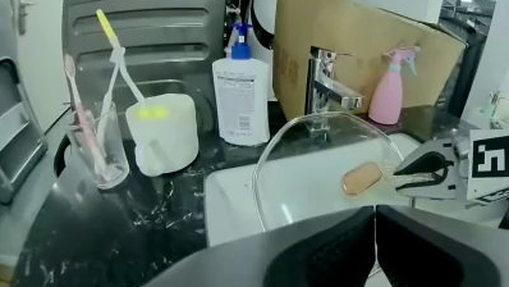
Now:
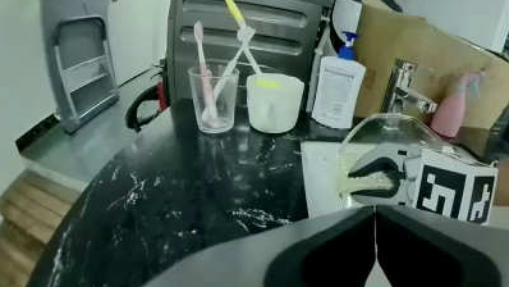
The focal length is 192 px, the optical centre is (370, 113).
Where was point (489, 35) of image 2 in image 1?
[422, 7]
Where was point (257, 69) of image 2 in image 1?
[140, 95]
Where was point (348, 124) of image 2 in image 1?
[264, 138]
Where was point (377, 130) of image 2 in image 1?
[304, 135]
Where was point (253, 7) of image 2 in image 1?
[147, 13]
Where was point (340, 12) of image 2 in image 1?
out of view
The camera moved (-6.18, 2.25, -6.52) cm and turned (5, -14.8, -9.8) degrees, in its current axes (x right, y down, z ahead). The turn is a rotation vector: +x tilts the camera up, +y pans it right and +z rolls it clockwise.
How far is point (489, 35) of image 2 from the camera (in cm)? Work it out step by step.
Same point in image 1: (422, 7)
Lens distortion: too large to triangulate
Estimated depth ~ 87.2 cm
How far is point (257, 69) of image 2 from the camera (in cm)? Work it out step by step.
Same point in image 1: (140, 95)
Lens distortion: too large to triangulate
Estimated depth ~ 33.1 cm
